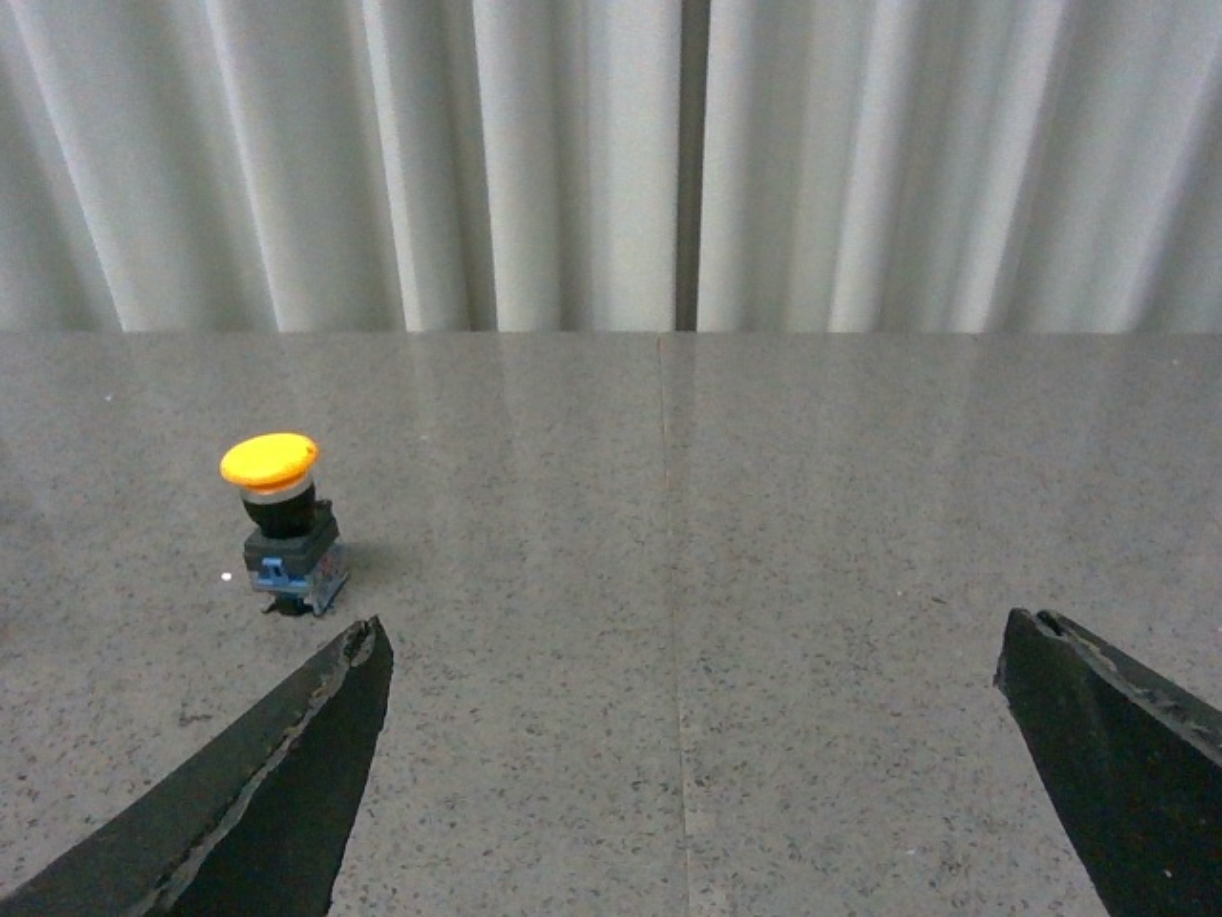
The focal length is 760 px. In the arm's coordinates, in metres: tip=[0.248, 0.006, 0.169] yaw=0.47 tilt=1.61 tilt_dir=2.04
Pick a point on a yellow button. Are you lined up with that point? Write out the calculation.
Yellow button: pixel (273, 459)
Spot straight below the gripper: below the picture
Offset right in the picture ≈ -0.153 m
Offset up in the picture ≈ 0.204 m
Picture right, in the arm's axes = (cos(yaw), sin(yaw)) = (cos(0.47), sin(0.47)) = (0.892, 0.453)
Picture up, in the arm's axes = (-sin(yaw), cos(yaw)) = (-0.453, 0.892)
Move = offset right · picture right + offset up · picture up = -0.153 · (0.892, 0.453) + 0.204 · (-0.453, 0.892) = (-0.229, 0.113) m
Goal = tip + move = (0.248, 0.006) + (-0.229, 0.113) = (0.019, 0.119) m
Distance to move = √((-0.229)² + 0.113²) = 0.255 m
Lined up (within 0.02 m)? 0.255 ≥ 0.02, so no
